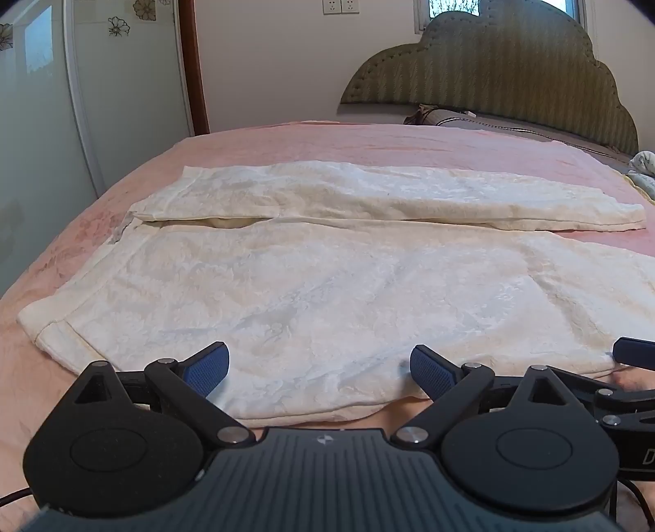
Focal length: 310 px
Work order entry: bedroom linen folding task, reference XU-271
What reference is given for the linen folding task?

XU-271

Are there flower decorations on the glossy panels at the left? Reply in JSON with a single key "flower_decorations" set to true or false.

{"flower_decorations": true}

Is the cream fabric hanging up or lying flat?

Lying mostly flat, partly folded over

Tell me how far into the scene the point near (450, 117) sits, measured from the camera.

about 110.8 centimeters

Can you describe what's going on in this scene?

A piece of cream fabric is spread across a bed with a pink cover, with a scalloped headboard behind it. Black gripper parts with dark blue pads reach in from the bottom of the view. Pale glossy panels with small flower decorations stand on the left.

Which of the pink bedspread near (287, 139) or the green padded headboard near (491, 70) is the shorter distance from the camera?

the pink bedspread

